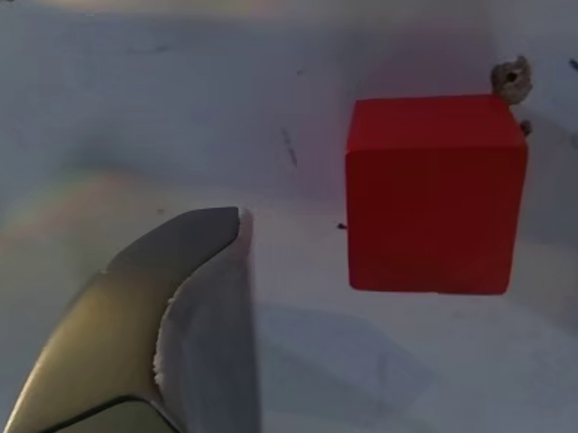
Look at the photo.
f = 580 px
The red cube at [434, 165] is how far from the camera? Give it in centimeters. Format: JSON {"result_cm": 12.9}
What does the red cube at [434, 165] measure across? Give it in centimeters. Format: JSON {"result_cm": 3.9}
